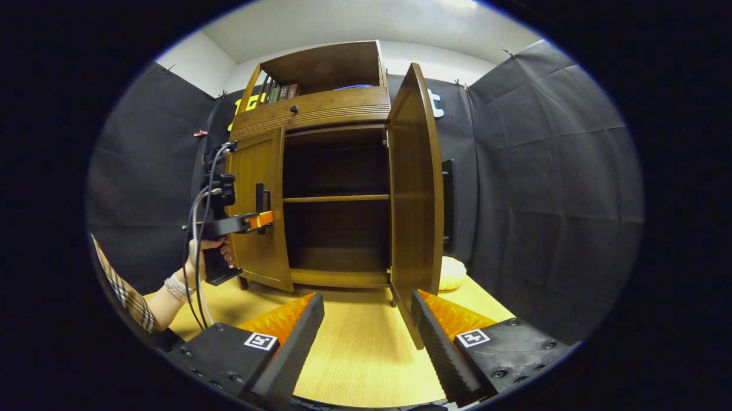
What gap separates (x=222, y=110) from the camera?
2.798 feet

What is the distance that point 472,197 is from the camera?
40.23 inches

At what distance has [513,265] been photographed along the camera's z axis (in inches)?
28.24

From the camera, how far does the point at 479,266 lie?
0.981 m

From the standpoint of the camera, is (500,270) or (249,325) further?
(500,270)

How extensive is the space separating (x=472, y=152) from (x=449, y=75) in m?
0.777

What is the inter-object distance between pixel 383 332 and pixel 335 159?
0.741m

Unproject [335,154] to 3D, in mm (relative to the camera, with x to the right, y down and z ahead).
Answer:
(-133, -251, 787)

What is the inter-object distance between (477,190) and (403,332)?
3.276 ft

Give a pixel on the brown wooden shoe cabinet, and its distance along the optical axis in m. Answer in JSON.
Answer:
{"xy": [315, 110], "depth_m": 0.474}

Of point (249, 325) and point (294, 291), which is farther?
point (294, 291)

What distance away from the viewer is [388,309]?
0.479 meters

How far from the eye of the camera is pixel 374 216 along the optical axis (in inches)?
32.84

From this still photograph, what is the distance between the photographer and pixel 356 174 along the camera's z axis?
787mm

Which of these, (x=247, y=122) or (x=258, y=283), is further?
(x=258, y=283)

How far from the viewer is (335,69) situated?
0.707 metres

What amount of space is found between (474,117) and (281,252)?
133.5 cm

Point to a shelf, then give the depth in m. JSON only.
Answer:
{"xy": [336, 199], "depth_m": 0.495}

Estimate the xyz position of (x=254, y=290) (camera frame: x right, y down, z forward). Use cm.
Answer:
(-42.1, 36.2, 55.0)
